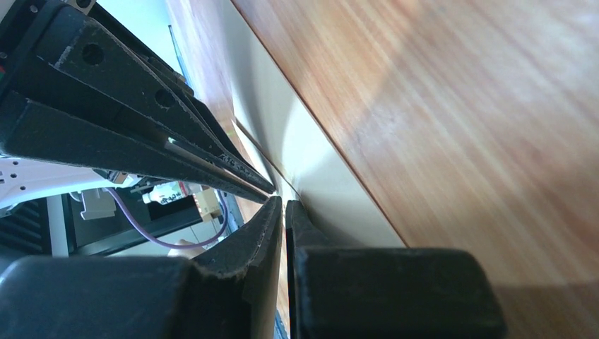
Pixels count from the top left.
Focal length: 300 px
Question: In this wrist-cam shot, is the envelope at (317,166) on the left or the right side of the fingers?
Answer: right

